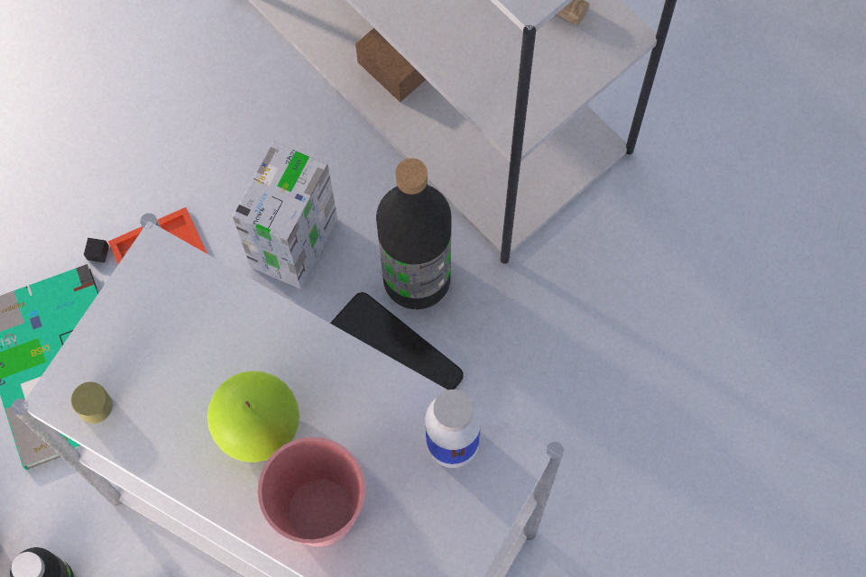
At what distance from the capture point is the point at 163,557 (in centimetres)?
164.8

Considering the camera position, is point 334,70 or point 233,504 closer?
point 233,504

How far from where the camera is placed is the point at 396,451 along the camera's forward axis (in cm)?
127.5

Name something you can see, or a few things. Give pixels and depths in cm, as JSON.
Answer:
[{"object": "block", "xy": [96, 250], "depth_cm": 173.7}]

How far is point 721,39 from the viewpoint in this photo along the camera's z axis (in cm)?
183.9

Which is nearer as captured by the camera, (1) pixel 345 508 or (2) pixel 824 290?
(1) pixel 345 508

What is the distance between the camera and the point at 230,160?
70.60 inches

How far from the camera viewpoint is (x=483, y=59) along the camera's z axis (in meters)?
1.526

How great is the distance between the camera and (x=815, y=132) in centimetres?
179.9

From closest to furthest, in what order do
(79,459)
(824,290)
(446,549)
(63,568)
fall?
(446,549), (79,459), (63,568), (824,290)

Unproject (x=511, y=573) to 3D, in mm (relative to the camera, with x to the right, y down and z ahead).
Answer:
(82, 301, 1640)

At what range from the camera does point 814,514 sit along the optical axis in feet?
5.439

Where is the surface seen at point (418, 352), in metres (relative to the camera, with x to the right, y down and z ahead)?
(-0.016, 0.070, 1.710)

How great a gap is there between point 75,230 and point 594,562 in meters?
0.688

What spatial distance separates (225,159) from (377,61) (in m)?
0.209

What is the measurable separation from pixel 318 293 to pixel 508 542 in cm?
42.5

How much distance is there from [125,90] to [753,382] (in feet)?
2.606

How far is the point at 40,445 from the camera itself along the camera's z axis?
1670mm
